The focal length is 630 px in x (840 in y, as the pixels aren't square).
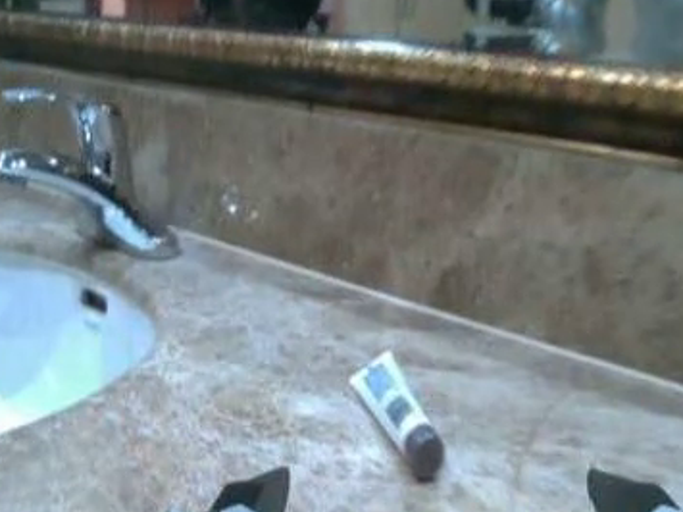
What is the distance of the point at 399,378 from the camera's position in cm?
42.9

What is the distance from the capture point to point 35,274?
0.715 metres

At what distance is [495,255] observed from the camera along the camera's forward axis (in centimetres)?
53.4

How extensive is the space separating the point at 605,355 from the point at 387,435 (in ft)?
0.664

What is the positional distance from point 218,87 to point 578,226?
425 mm

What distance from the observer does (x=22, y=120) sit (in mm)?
981

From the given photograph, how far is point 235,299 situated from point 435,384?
0.716 ft

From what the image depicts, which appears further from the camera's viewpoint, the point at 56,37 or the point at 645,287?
the point at 56,37

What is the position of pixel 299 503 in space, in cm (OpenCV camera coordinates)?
(-2.2, 10.0, 33.7)

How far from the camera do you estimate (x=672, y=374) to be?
451mm

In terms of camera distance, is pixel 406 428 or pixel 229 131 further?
pixel 229 131

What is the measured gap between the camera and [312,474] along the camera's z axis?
0.361 meters

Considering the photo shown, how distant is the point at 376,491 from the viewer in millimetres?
346

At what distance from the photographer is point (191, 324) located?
54.6 centimetres

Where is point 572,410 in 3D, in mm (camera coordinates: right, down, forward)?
(163, 82, 424)

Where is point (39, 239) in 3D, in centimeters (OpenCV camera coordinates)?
(-35.6, -1.4, 78.5)

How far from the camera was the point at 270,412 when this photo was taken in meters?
0.421

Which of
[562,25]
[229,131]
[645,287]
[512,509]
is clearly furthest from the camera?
[562,25]

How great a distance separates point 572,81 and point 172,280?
15.60 inches

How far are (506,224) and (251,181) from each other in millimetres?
301

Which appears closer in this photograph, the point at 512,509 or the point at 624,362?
the point at 512,509

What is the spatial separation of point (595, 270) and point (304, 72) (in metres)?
0.319

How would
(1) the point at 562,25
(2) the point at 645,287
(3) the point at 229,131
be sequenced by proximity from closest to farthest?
(2) the point at 645,287, (3) the point at 229,131, (1) the point at 562,25
